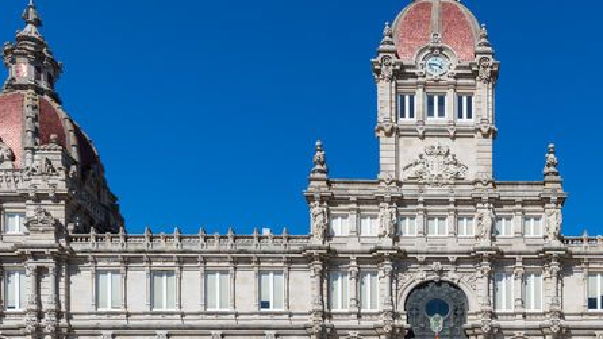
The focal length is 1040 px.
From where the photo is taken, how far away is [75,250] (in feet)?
240

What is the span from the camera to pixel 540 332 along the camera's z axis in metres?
69.5

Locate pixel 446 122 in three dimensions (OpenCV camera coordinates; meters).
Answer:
(10.27, -3.35, 73.16)

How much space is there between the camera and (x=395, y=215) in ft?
234

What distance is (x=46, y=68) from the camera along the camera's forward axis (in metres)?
82.4

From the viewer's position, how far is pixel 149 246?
72.8m

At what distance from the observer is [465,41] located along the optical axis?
247 feet

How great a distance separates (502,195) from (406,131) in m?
8.18

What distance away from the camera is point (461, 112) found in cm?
7371

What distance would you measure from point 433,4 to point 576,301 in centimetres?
2441

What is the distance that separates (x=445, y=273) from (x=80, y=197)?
26.6m

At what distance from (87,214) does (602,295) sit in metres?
37.4

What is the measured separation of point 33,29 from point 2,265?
19171mm

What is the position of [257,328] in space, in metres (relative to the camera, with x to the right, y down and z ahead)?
(-2.90, 10.80, 71.45)

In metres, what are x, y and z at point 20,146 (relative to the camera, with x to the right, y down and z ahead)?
(-19.34, -1.60, 75.73)

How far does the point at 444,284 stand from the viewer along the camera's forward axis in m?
71.1

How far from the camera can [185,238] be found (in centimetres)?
7297

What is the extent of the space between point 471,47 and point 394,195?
1279 centimetres
